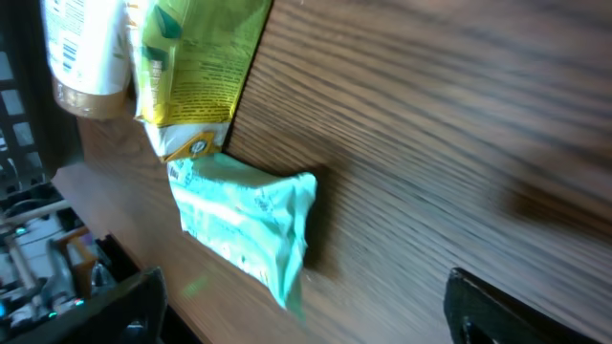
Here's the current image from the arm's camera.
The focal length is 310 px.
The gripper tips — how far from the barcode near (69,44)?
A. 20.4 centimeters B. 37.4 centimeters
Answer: A.
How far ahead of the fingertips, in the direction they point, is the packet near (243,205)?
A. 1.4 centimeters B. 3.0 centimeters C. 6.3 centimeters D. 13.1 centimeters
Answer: C.
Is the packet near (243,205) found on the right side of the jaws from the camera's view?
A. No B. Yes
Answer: A.
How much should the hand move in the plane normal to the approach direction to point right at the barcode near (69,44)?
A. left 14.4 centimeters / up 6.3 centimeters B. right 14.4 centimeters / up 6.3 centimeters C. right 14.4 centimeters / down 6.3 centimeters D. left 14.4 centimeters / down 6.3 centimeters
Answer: A.
